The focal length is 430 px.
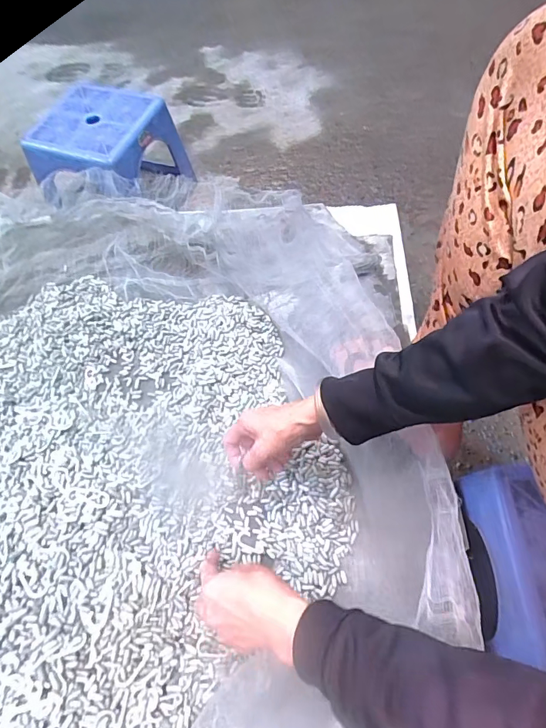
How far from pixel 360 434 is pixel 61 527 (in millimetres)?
340

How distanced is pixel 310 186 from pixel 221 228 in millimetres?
480

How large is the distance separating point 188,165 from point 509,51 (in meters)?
0.818

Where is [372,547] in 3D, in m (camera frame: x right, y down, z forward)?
(0.120, 0.222, 0.519)

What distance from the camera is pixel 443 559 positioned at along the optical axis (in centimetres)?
38.9

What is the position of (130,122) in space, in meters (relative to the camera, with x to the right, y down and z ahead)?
(-0.277, -0.469, 0.835)

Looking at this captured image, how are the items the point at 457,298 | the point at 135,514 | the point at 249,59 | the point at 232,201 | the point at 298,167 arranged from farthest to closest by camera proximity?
the point at 249,59 → the point at 298,167 → the point at 232,201 → the point at 135,514 → the point at 457,298

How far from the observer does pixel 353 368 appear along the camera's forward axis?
1.915 feet

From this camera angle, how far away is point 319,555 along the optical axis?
508 mm

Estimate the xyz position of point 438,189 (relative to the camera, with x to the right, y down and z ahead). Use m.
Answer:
(0.385, -0.407, 1.002)

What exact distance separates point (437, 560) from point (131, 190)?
65.5 centimetres

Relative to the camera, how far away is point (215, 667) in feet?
1.499

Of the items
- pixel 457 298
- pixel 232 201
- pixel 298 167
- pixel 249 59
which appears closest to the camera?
pixel 457 298

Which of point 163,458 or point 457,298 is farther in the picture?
point 163,458

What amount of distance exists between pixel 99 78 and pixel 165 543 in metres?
1.377

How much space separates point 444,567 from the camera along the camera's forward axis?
0.385 meters

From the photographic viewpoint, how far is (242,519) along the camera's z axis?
542mm

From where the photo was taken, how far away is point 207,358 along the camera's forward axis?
0.630 metres

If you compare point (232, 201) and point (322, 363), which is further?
point (232, 201)

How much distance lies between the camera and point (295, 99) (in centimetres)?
119.6

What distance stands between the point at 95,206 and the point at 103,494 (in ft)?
1.584

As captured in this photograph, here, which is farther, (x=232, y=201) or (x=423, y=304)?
(x=423, y=304)

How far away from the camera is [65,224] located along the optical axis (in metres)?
0.752
